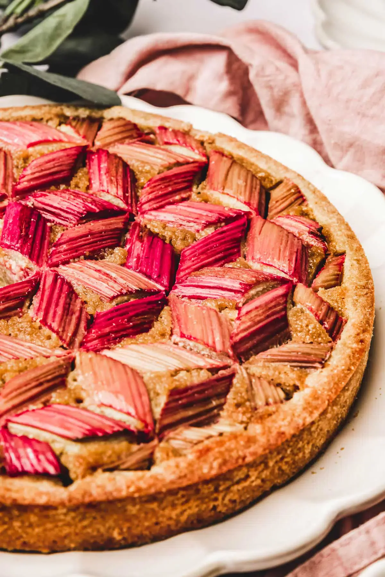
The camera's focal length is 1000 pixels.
From where this photo was taken, how far away is the diagonal rhubarb piece at pixel <163, 358>?
411 mm.

Between the spot at <103, 191> and the spot at <59, 38>, how much farther out is the latter?
78 mm.

How much distance lies between the spot at <340, 14> and the diagonal rhubarb piece at pixel <163, 358>, point to point?
291 mm.

